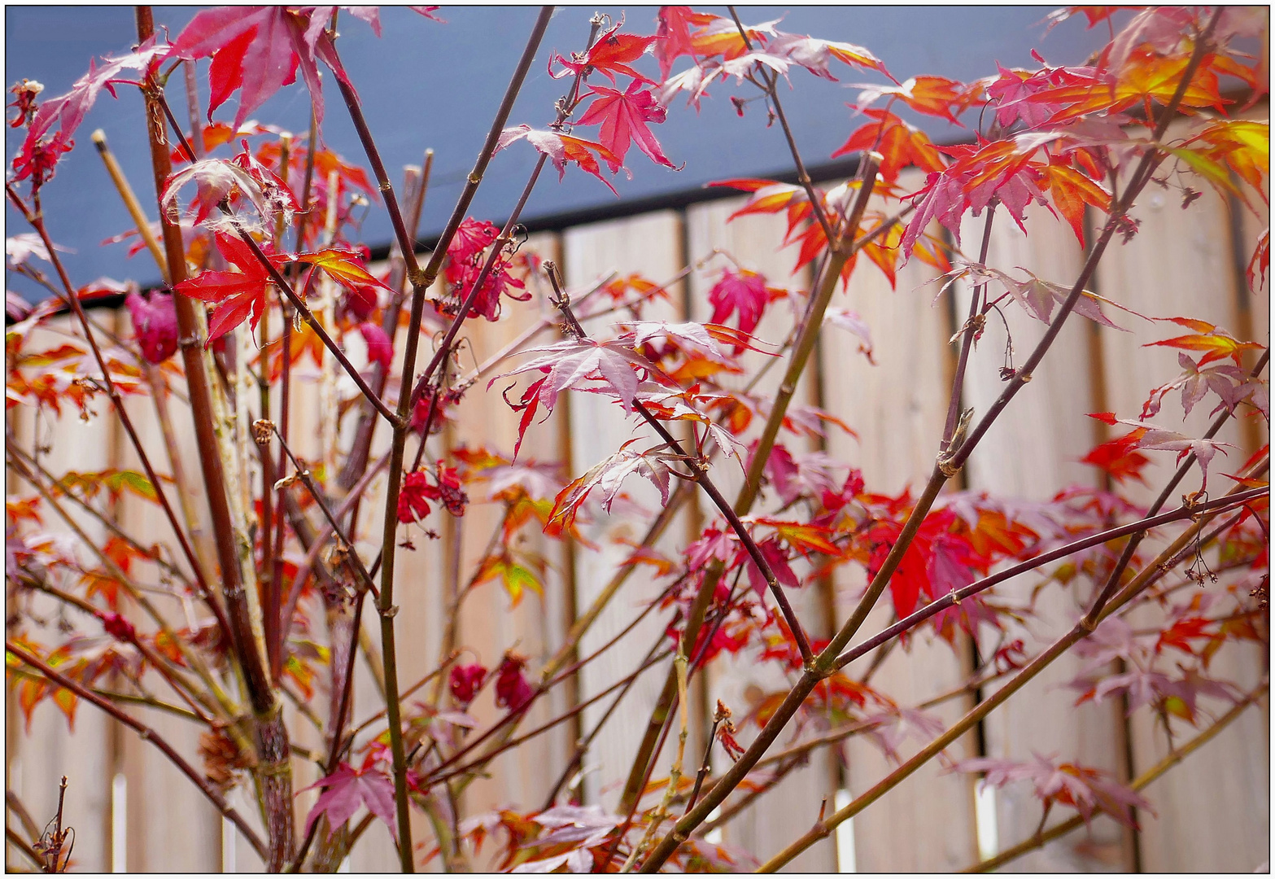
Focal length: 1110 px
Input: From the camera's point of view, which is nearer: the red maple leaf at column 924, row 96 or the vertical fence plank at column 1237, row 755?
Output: The red maple leaf
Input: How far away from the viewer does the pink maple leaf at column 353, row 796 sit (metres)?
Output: Approximately 0.676 m
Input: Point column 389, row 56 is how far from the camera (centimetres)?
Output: Approximately 107.3 cm
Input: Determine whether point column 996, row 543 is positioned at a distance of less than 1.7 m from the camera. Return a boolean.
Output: True
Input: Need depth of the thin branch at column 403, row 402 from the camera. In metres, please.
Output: Approximately 0.553 m
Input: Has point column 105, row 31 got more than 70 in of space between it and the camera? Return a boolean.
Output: False
